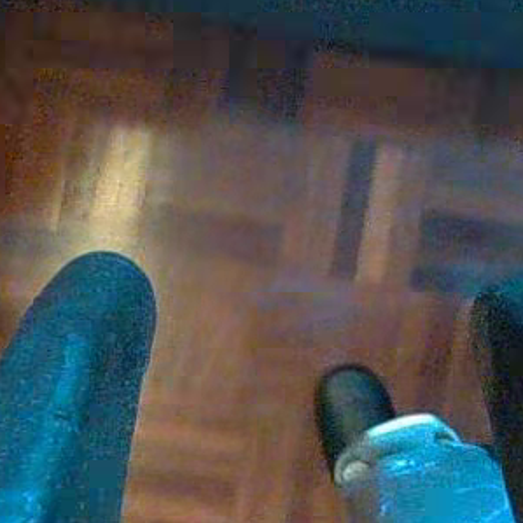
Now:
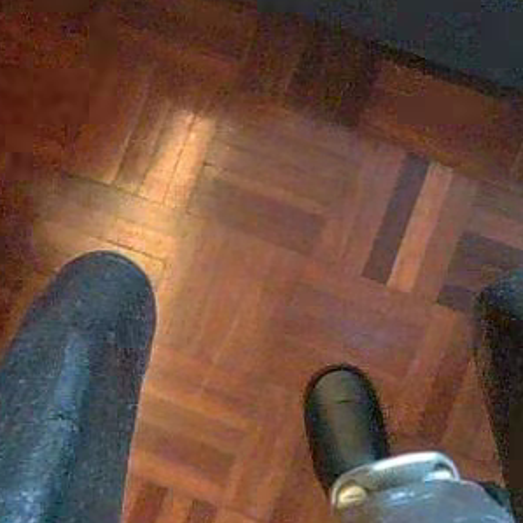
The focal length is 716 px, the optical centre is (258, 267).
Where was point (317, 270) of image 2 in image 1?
[284, 278]
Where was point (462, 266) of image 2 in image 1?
[430, 246]
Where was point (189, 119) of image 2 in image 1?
[123, 148]
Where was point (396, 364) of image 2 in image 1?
[381, 357]
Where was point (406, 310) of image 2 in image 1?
[381, 301]
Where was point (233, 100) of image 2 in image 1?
[165, 120]
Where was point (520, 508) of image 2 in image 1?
on the gripper
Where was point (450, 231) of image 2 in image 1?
[411, 214]
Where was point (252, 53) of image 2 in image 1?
[175, 68]
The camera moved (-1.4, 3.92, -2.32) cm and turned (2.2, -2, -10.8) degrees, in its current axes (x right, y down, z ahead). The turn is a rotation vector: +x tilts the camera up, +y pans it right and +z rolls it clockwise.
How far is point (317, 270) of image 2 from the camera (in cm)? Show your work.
In image 1: (284, 278)
Lens distortion: small
Without the rotation = (284, 278) rotated by (-2.2, 2, 10.8) degrees = (304, 312)
Parallax in y = 312 - 270 = 42 px
Pixels from centre = 312 - 267 = 45 px
Depth = (focal length * move down - pixels from centre * move ahead) / parallax = (716 * 3.92 - 45 * (-2.32)) / 42 = (2806.72 - (-104.4)) / 42 = 2911.12 / 42 = 69.3 cm
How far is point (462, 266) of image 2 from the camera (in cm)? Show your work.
In image 1: (430, 246)
Lens distortion: small
Without the rotation = (430, 246) rotated by (-2.2, 2, 10.8) degrees = (455, 309)
Parallax in y = 309 - 266 = 43 px
Pixels from centre = 309 - 267 = 42 px
Depth = (focal length * move down - pixels from centre * move ahead) / parallax = (716 * 3.92 - 42 * (-2.32)) / 43 = (2806.72 - (-97.44)) / 43 = 2904.16 / 43 = 67.5 cm
